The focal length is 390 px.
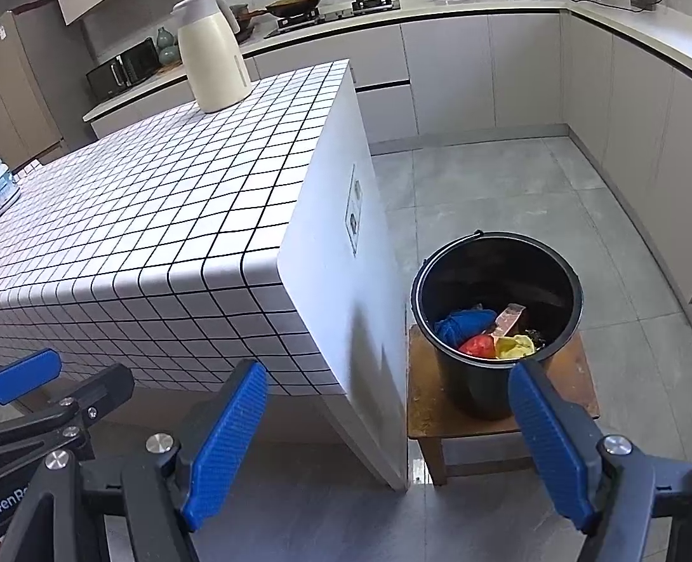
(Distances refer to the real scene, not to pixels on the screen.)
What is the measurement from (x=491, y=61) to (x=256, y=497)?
2.136 meters

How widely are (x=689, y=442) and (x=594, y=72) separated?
5.078ft

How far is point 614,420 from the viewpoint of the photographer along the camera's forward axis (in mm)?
886

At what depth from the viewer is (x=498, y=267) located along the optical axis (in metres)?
0.606

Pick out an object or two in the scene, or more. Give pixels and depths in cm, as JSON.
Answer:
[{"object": "black bucket", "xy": [484, 389], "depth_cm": 52.7}, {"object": "white tiled table", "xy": [160, 230], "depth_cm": 44.7}, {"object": "low wooden stool", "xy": [427, 395], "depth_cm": 69.3}]

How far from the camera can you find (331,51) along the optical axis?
171.9cm

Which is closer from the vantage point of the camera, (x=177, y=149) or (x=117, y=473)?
(x=117, y=473)

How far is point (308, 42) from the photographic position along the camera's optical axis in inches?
66.43

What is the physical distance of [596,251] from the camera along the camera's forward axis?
1.312 metres

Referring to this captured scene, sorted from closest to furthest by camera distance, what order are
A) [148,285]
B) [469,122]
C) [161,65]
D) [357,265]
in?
[148,285] → [357,265] → [469,122] → [161,65]

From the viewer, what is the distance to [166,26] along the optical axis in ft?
6.764

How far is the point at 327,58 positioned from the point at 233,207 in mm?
1676

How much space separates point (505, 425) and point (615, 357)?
27.62 inches

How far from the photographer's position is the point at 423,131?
2029 mm

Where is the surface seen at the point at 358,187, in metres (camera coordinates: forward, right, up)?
(0.758, 0.023, 0.184)

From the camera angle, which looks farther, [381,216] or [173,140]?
[381,216]

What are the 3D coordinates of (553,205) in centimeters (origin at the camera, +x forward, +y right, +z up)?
(155.2, 93.0, 33.5)

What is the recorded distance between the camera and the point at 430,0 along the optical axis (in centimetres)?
166.2
